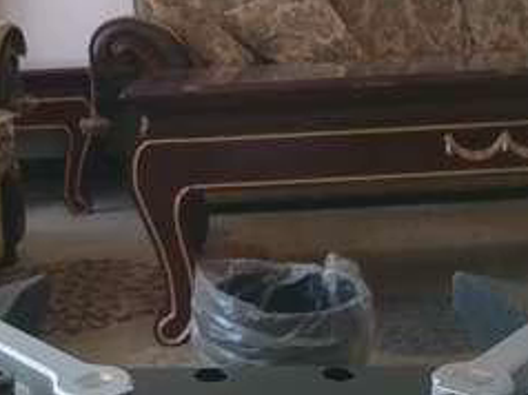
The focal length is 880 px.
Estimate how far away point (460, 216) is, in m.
2.684
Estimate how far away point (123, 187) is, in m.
3.189
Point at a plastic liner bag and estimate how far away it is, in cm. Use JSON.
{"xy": [267, 333], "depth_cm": 105.1}
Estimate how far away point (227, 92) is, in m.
1.643
